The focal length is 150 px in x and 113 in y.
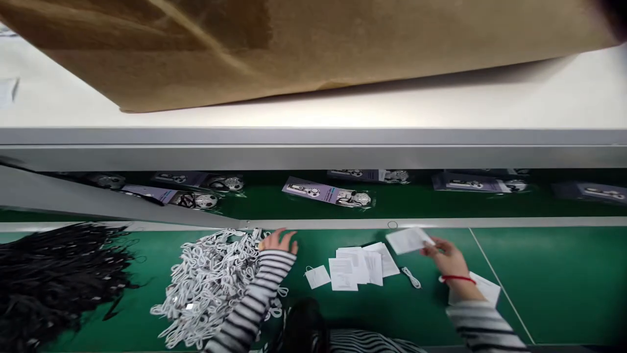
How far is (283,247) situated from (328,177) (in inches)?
13.07

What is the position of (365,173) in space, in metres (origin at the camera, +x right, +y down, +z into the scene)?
(0.200, -0.015, 0.582)

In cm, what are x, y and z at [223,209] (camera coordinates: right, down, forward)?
(-38.1, 18.5, 65.9)

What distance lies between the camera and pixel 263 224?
0.535 metres

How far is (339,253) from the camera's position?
19.01 inches

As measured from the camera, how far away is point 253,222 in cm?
54.1

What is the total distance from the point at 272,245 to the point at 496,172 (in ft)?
2.923

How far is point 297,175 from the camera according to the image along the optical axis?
1.951 ft

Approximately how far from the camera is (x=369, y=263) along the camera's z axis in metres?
0.443

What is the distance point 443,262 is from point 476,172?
0.527 m

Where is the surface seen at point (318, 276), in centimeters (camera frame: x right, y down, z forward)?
(1.7, 39.0, 45.5)

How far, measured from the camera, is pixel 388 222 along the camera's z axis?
54.2 centimetres

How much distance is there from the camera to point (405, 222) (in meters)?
0.543

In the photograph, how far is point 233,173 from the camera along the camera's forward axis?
626mm

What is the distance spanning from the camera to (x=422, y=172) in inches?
23.33
